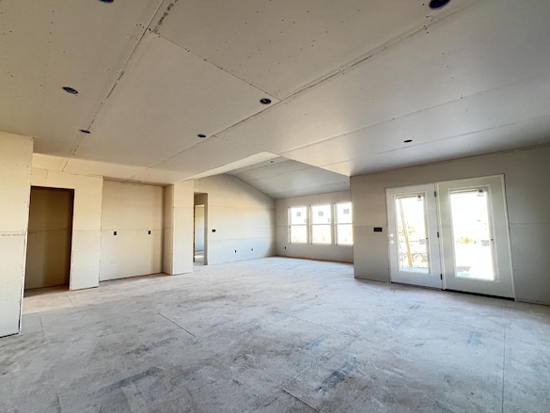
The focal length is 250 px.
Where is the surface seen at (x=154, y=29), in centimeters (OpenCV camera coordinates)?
(-77, -114, 157)

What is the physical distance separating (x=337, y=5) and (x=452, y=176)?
15.5ft

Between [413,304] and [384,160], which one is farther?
[384,160]

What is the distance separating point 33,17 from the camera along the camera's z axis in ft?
4.77

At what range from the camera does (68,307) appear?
13.4 ft

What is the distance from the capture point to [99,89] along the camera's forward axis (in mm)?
2251

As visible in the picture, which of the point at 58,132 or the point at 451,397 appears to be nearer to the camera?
the point at 451,397

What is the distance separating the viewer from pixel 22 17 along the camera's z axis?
57.1 inches

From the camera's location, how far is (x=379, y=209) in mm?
5969

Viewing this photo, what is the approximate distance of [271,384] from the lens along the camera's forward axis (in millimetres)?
2040

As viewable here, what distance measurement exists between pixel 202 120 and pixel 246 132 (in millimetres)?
628

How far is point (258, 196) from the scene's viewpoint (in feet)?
35.3

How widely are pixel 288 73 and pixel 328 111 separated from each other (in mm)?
889

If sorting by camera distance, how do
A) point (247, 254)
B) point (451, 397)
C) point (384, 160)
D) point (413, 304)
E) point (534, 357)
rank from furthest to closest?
point (247, 254) → point (384, 160) → point (413, 304) → point (534, 357) → point (451, 397)

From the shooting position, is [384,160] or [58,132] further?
[384,160]

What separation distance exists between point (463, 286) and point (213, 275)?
5.66 metres

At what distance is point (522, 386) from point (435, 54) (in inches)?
107

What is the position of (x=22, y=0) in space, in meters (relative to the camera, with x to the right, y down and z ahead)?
(-1.41, -1.14, 1.34)

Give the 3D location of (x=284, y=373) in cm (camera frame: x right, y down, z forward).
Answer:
(8, 148, 220)

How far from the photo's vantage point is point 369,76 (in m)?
2.17

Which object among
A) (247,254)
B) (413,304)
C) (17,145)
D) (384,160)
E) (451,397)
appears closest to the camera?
(451,397)

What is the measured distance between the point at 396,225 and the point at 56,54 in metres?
6.08

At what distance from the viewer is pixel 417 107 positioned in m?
2.80
